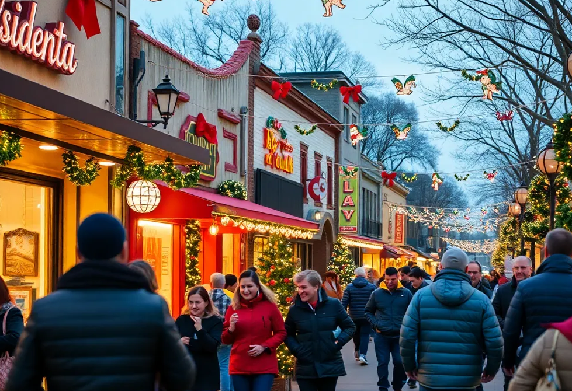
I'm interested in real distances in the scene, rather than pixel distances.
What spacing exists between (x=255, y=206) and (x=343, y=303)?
10.7 ft

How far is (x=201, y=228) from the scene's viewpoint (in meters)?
18.6

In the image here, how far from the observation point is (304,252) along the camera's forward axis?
2994 centimetres

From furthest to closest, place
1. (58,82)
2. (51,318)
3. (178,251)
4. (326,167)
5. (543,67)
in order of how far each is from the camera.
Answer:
(326,167) → (543,67) → (178,251) → (58,82) → (51,318)

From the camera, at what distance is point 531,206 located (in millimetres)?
28630

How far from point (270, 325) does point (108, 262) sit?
15.7ft

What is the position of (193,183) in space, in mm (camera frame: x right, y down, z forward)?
(-1412, -183, 13489)

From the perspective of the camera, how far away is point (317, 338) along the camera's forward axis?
8517 millimetres

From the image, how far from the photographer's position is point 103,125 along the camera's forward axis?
951cm

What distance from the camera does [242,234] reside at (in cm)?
2168

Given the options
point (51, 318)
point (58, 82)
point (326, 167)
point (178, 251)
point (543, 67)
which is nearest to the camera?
point (51, 318)

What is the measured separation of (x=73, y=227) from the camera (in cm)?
1250

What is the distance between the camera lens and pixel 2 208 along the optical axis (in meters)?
10.9

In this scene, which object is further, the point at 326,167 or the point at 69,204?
the point at 326,167

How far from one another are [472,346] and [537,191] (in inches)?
729

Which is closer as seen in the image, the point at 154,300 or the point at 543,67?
the point at 154,300

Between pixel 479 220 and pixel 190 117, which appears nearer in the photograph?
pixel 190 117

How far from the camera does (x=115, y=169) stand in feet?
43.2

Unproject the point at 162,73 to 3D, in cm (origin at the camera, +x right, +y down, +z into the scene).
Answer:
(-233, -230, 1661)

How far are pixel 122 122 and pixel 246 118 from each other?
475 inches

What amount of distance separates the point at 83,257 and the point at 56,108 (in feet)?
15.5

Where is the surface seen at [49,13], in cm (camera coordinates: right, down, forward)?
(-309, -238, 1148)

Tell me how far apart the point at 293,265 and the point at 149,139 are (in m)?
4.56
